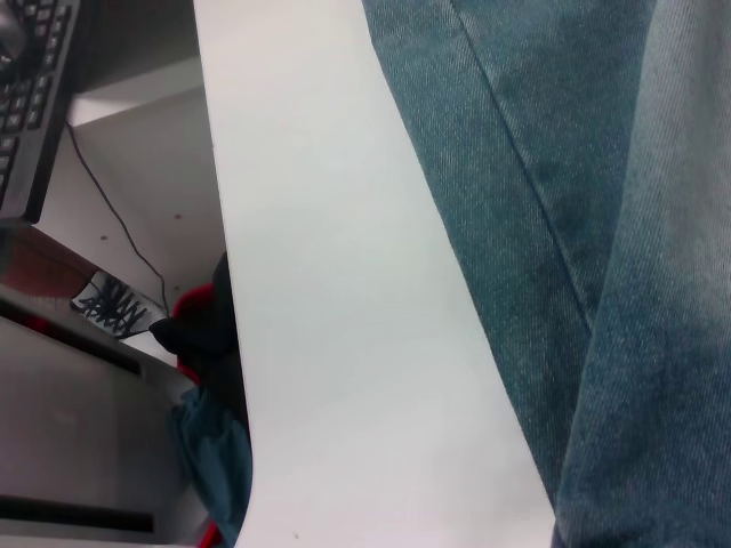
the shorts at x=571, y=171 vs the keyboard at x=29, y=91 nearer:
The shorts
